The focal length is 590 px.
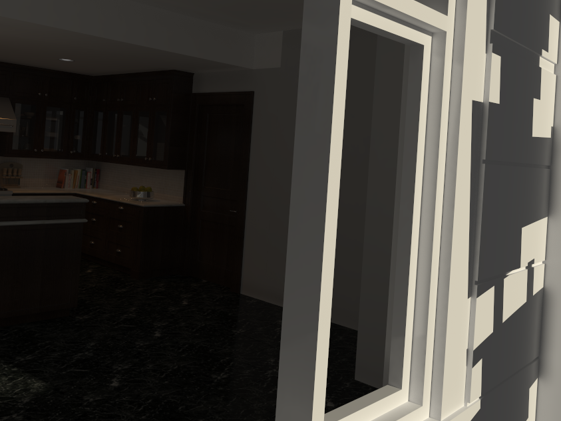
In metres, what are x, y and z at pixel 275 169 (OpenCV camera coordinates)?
(-0.05, -0.45, 6.46)

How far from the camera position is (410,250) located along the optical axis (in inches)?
96.1

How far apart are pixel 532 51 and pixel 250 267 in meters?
4.40

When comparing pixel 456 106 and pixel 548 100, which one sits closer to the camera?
pixel 456 106

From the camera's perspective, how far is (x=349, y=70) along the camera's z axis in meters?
5.74

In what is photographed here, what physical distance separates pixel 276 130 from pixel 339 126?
461cm

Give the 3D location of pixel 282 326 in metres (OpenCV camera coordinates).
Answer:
(0.01, 0.38, 2.02)

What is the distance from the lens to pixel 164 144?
24.1ft

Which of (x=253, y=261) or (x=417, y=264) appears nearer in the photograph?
(x=417, y=264)

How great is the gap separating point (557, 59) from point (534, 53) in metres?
0.36

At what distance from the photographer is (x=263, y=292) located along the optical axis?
6636mm

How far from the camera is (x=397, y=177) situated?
2.61 metres

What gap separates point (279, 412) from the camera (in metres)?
2.03

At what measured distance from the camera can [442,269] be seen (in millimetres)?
2493

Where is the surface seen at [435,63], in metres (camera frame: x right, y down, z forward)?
(0.65, -0.61, 2.40)

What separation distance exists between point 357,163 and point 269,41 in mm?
1871

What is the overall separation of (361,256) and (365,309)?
1.30m

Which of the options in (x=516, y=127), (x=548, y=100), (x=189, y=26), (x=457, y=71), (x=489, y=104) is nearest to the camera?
(x=457, y=71)

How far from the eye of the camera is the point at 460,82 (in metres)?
2.40

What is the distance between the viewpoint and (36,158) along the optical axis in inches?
331

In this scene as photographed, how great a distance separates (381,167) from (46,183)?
5.95 metres

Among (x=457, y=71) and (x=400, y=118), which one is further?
(x=400, y=118)

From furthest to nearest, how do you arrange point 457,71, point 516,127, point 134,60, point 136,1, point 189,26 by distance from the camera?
1. point 134,60
2. point 189,26
3. point 136,1
4. point 516,127
5. point 457,71
